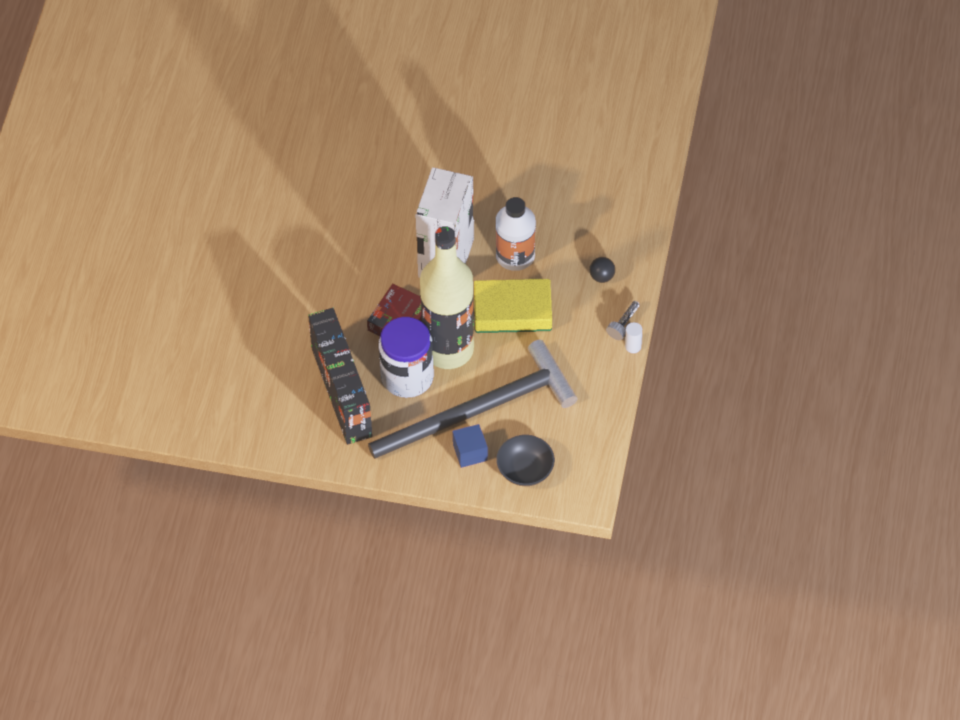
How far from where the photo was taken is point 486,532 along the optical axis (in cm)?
547.8

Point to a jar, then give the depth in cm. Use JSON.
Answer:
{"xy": [406, 357], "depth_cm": 457.6}

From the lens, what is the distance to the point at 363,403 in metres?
4.552

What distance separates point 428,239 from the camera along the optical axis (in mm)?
4683

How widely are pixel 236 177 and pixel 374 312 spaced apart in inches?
13.63

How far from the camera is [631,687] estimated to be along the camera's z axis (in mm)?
5321

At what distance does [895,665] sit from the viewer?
17.515 ft

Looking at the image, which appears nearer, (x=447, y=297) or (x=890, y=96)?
(x=447, y=297)

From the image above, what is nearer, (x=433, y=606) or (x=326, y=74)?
(x=326, y=74)

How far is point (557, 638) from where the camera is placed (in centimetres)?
537.0

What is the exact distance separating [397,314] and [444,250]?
26.9 centimetres

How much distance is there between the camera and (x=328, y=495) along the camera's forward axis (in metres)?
5.519

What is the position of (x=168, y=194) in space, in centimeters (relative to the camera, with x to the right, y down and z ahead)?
(-47.9, -25.5, 486.4)

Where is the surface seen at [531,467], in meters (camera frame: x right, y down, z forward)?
(0.075, 0.156, 4.601)

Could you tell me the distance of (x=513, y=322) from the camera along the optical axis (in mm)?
4703

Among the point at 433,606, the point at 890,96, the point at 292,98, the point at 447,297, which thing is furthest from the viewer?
the point at 890,96

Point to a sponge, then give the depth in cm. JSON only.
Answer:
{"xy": [512, 306], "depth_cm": 471.3}

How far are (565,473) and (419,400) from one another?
0.812ft

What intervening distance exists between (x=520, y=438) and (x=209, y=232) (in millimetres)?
606
